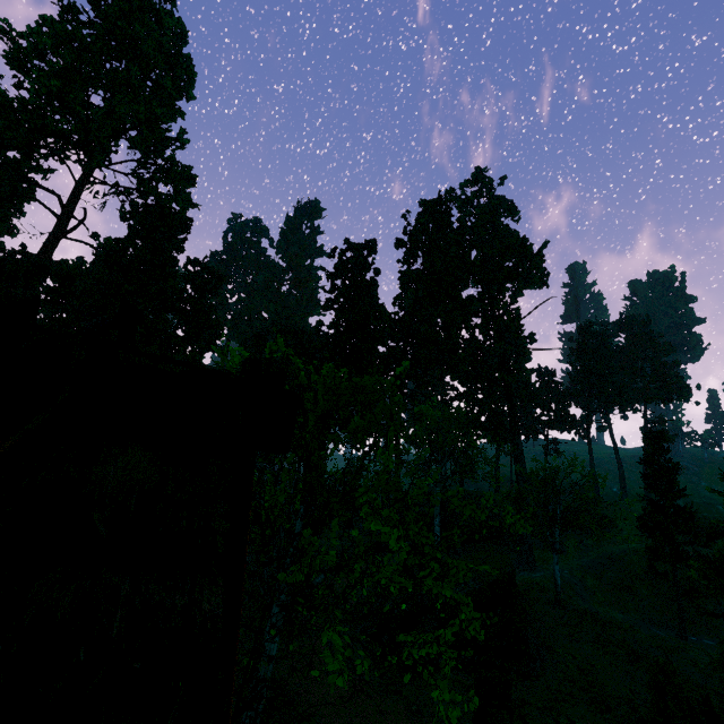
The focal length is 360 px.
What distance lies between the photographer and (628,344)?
66.9m

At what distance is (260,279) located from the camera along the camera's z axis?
71438mm

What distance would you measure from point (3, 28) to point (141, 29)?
1072 centimetres

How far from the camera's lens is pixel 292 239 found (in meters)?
79.8

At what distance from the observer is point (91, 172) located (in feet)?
113

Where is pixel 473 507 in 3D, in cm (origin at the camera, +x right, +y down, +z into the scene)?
(195, 254, 634)

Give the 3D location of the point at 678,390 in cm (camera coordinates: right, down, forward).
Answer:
(5355, 489, 6131)

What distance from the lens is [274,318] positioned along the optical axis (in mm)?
70875

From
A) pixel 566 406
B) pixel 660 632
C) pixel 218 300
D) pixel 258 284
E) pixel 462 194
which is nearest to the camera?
pixel 660 632

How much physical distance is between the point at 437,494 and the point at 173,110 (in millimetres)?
43472

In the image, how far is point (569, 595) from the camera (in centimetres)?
3200

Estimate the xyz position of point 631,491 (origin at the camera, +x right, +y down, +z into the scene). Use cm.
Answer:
(5059, 2429, 6788)

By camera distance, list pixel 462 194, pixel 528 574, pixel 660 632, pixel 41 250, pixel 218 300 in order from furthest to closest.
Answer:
pixel 218 300 > pixel 462 194 > pixel 528 574 > pixel 41 250 > pixel 660 632

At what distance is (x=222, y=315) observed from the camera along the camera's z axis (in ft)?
222

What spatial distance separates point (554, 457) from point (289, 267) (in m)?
64.5

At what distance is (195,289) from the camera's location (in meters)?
40.2

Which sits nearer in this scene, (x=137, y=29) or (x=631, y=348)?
(x=137, y=29)

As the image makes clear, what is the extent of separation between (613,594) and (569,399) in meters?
37.2

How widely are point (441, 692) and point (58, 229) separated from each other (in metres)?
42.9

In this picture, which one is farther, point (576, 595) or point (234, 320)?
point (234, 320)

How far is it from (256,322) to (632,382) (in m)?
71.6

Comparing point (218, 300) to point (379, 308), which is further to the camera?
point (218, 300)

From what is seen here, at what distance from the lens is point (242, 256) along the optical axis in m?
78.6
